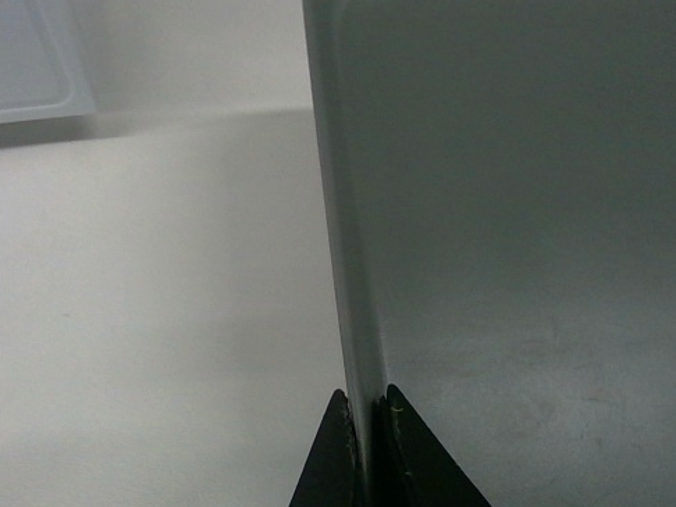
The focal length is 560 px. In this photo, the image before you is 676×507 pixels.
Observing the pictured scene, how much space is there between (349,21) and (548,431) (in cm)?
10.7

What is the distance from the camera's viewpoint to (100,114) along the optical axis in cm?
21.4

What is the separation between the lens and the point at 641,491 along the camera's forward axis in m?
0.102

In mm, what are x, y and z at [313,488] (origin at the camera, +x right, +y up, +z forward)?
(-3, -31, 72)

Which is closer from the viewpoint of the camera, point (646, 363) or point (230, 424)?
point (646, 363)

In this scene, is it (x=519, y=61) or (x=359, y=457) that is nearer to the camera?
(x=359, y=457)

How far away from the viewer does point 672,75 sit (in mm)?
153

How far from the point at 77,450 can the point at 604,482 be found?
5.09 inches

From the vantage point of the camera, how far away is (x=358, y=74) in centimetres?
14.0

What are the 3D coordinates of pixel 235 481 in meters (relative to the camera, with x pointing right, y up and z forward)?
(-0.028, -0.062, 0.147)

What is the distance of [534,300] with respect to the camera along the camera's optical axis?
116mm

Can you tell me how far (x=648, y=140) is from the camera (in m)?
0.139

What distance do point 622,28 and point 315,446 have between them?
14.0 cm

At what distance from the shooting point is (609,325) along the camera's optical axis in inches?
4.56

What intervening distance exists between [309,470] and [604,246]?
0.084m

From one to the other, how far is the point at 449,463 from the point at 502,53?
109 millimetres

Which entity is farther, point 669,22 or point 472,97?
point 669,22

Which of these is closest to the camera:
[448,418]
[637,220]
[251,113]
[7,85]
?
[448,418]

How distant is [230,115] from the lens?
220 millimetres

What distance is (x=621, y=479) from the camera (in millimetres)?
102

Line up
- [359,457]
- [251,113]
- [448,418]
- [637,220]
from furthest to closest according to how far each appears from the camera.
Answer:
1. [251,113]
2. [637,220]
3. [448,418]
4. [359,457]

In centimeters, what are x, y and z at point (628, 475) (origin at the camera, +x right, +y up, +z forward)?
(5.3, -4.1, 10.3)
